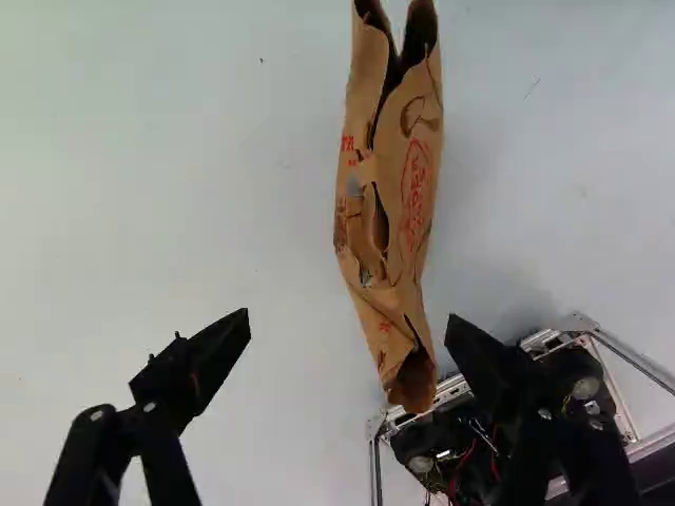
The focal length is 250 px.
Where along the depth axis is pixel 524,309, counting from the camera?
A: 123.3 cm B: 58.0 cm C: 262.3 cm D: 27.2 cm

B

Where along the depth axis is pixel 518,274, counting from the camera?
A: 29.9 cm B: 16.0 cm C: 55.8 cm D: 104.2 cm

C

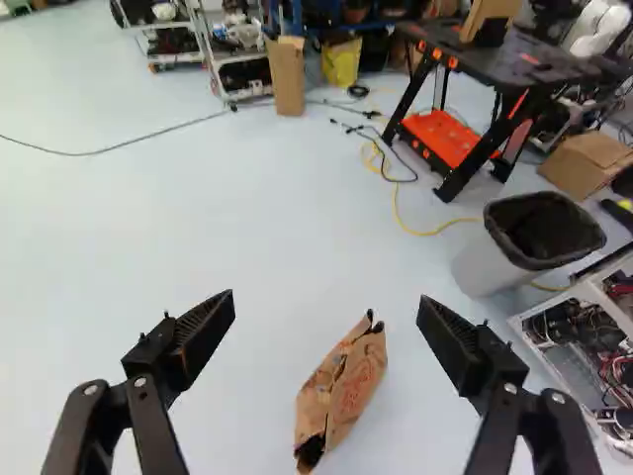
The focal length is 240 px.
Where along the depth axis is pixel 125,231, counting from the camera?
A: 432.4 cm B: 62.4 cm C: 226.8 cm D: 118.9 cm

D

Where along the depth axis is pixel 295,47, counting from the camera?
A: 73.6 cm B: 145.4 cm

B

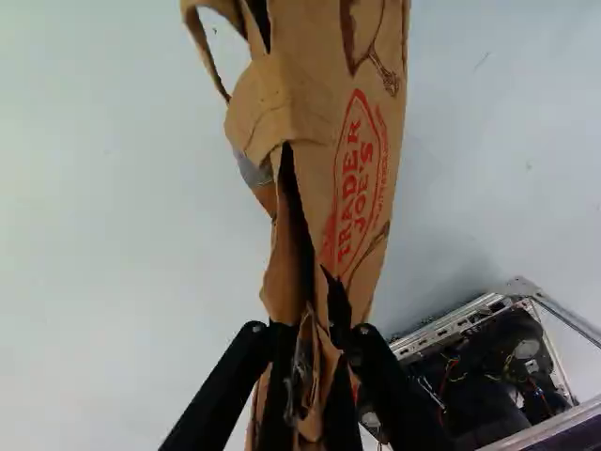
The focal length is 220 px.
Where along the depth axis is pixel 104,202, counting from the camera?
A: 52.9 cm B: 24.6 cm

A

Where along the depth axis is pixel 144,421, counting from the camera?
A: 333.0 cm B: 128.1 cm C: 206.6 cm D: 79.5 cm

D

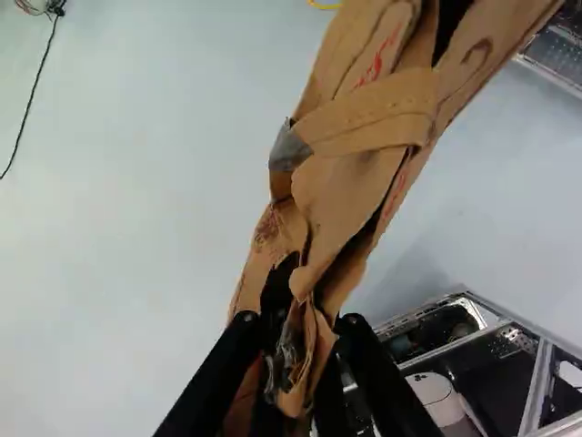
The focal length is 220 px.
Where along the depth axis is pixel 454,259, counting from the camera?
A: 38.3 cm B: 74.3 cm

B

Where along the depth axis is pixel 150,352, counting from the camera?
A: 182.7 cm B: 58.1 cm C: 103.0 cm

C

